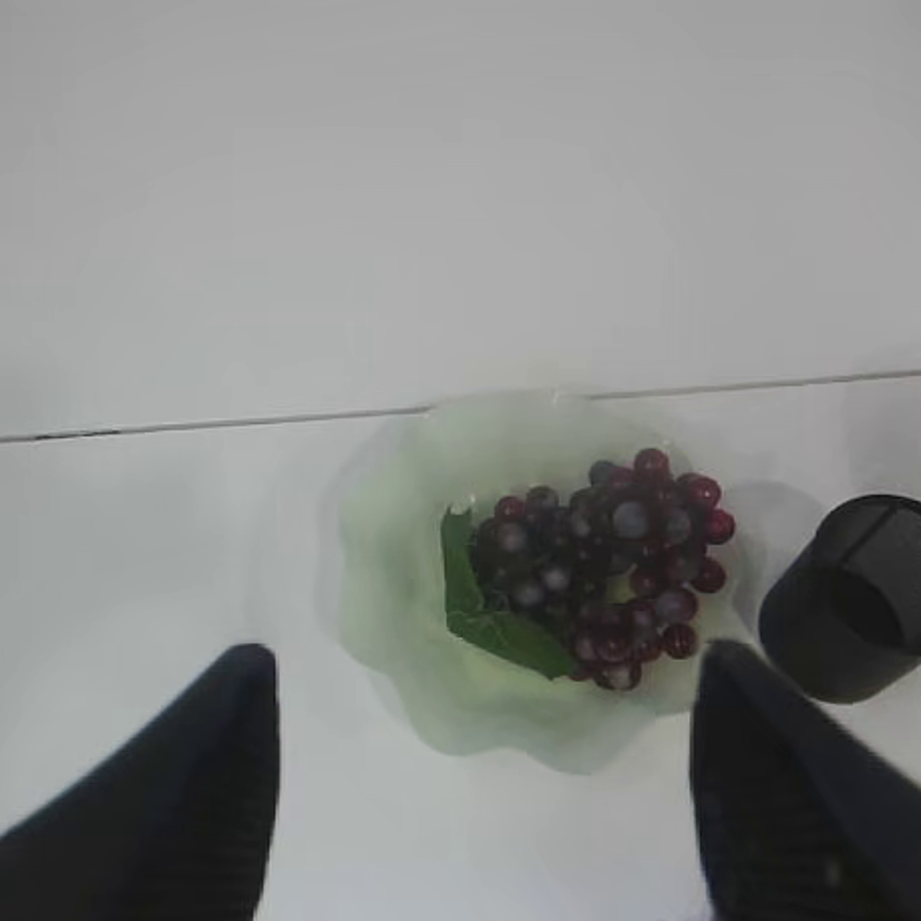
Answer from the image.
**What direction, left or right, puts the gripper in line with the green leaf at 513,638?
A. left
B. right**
B

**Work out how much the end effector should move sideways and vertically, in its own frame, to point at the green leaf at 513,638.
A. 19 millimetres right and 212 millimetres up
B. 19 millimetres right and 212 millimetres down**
B

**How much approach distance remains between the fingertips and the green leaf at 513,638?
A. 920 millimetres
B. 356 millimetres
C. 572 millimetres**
B

